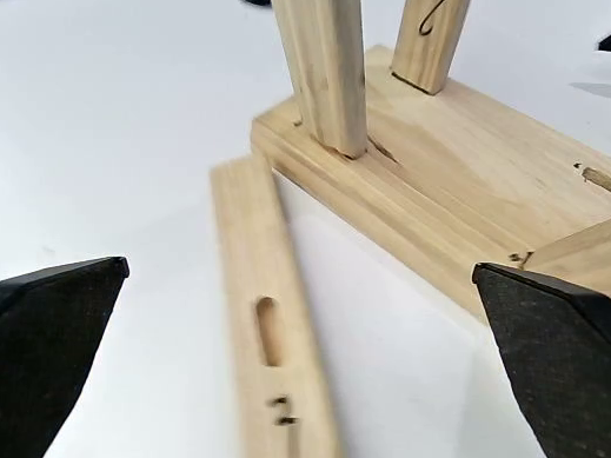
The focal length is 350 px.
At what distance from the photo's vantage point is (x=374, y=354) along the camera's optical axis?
0.559ft

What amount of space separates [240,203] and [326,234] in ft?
0.175

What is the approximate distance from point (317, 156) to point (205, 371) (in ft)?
0.427

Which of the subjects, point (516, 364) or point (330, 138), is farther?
point (330, 138)

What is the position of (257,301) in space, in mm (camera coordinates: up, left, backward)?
(-33, 22, -158)

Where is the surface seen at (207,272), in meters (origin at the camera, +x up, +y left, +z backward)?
(-0.024, 0.053, -0.193)

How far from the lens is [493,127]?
0.235 m

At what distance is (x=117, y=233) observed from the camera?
20.3 centimetres

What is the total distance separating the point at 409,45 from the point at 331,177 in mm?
123

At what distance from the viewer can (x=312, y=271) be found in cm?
19.5

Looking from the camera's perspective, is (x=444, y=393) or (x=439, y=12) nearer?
(x=444, y=393)

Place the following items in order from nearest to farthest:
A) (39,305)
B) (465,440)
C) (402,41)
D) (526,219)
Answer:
(39,305)
(465,440)
(526,219)
(402,41)

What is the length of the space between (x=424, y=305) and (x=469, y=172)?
83mm

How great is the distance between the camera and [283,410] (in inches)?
5.30

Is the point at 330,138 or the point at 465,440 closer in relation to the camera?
the point at 465,440

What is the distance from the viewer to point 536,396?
0.069m

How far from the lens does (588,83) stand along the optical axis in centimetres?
32.3

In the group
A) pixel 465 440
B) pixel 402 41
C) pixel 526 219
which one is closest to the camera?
pixel 465 440

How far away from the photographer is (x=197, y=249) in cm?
20.1

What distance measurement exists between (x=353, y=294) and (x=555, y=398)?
0.125 m

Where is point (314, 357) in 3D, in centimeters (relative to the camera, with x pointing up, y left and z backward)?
(-5.3, -0.4, -14.7)

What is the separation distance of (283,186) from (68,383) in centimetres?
17.0

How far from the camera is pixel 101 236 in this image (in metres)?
0.202
